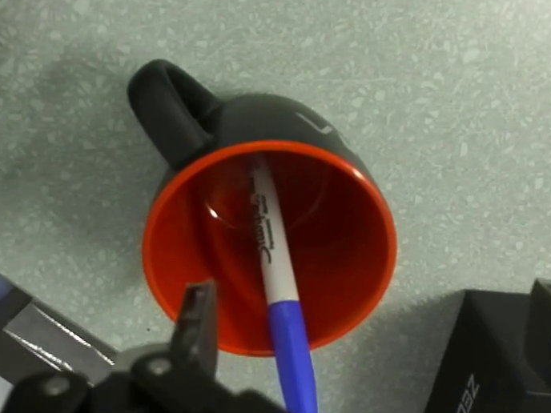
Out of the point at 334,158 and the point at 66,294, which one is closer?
the point at 334,158

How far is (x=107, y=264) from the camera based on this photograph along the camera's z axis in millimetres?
303

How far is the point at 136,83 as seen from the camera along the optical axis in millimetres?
205

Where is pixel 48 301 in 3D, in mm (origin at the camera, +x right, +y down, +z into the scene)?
(-123, 51, 311)

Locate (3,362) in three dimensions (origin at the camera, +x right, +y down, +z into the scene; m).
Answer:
(-0.204, 0.117, 0.429)

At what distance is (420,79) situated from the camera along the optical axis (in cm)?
26.7

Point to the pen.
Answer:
(291,350)

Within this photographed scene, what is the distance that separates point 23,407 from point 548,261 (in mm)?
283

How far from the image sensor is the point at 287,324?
21.4 cm

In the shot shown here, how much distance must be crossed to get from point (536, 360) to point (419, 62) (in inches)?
5.89

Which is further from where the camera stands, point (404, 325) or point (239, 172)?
point (404, 325)

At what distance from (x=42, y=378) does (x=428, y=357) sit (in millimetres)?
273

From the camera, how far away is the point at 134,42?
254mm

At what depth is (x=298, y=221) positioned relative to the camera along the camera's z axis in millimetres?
281

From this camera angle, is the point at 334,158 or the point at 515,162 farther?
the point at 515,162

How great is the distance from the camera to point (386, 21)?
0.26 metres

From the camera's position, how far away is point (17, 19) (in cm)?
24.8

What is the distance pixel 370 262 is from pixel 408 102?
88mm
